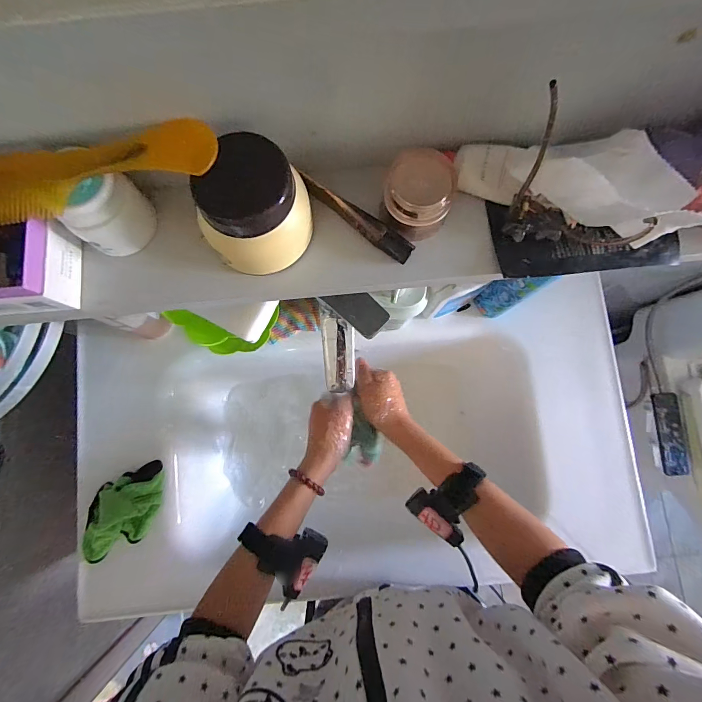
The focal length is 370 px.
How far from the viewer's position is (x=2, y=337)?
1.371 ft

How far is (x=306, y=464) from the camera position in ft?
1.417

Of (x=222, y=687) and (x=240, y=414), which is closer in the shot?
(x=222, y=687)

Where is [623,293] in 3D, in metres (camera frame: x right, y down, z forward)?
(0.721, -0.152, 1.008)

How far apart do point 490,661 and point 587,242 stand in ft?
1.008

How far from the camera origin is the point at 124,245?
0.279 meters

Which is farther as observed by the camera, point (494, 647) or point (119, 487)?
point (119, 487)

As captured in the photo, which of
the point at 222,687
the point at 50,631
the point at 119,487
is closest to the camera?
the point at 222,687

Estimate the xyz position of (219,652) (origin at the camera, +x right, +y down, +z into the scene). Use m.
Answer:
(-0.112, 0.255, 0.302)

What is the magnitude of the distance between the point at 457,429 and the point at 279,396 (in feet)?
1.020

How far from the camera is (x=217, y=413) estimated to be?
59.9 cm

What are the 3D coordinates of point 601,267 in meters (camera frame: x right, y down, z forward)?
(0.194, -0.064, 0.294)

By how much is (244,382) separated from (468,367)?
0.377 m

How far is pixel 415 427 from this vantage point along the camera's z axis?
0.440m

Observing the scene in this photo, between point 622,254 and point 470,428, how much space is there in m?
0.379

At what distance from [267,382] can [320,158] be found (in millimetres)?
427

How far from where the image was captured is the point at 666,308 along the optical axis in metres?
0.882

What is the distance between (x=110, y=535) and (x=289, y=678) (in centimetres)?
33.9

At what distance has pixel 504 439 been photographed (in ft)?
1.880

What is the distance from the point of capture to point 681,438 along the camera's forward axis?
0.919 meters

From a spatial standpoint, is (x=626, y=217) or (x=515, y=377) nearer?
(x=626, y=217)

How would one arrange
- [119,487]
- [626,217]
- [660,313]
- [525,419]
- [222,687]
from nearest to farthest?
[626,217]
[222,687]
[119,487]
[525,419]
[660,313]

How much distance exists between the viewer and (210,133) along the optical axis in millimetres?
234
